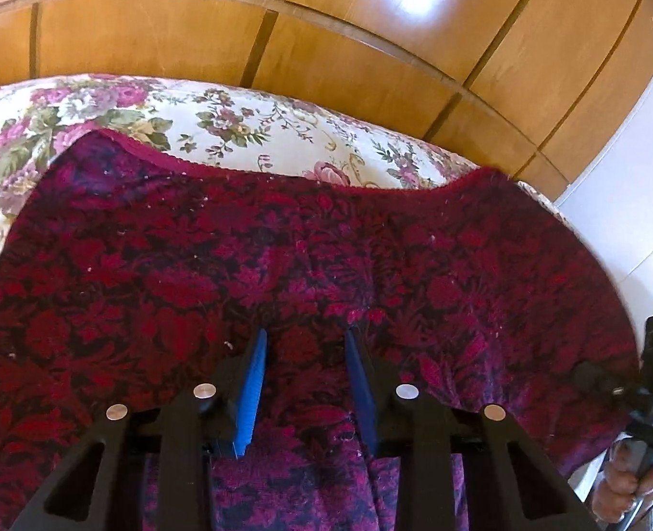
- How far away does the dark red patterned garment near <258, 255> sit from the point where this was shot, in inches? Return JSON.
- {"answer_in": 6.0}
- is the cream bedspread near <258, 120> further away than 30 in from cam
Return JSON.
- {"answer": false}
- Seen from the camera, which is farther off, the spot at <322, 497> or the spot at <476, 50>? Return JSON.
- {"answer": "spot at <476, 50>"}
- Guess how far the spot at <324, 29> is from the lens. (in inches) Return JSON.
- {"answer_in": 13.3}
- From the viewpoint of this shot, is the spot at <131, 131> under 4 in away? Return JSON.
- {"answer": false}
- How far back from the lens is the spot at <237, 97>, in inches? Return JSON.
- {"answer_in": 12.2}
- How far off is the spot at <522, 81> from whoever took this picture, in inches? Return JSON.
- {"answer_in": 17.7}
- Distance from the cream bedspread near <258, 120> to the dark red patterned garment near <258, 255>, in inches? Return JSON.
- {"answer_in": 8.5}
